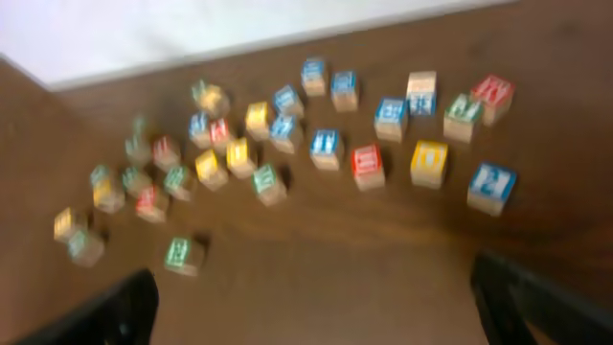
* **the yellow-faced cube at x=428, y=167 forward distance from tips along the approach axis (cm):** 20.7
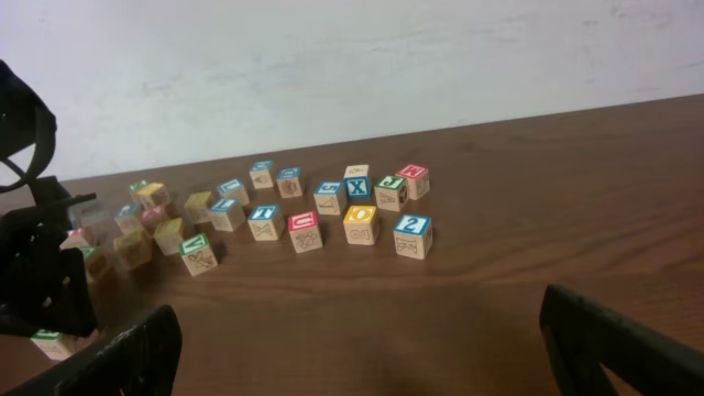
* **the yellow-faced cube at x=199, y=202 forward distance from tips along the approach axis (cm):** 34.7
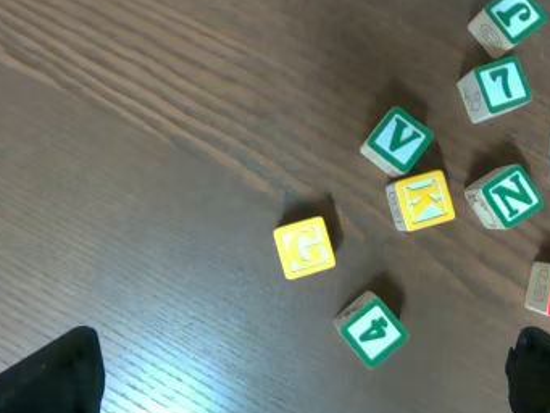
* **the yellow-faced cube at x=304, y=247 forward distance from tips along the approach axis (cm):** 18.3
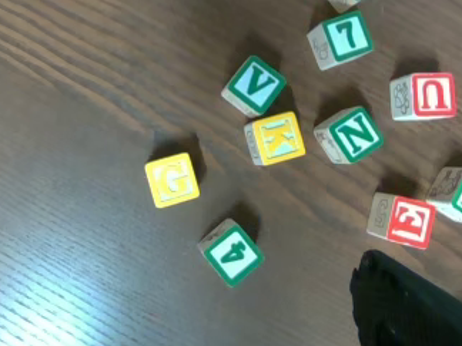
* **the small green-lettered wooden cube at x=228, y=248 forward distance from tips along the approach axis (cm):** 16.1
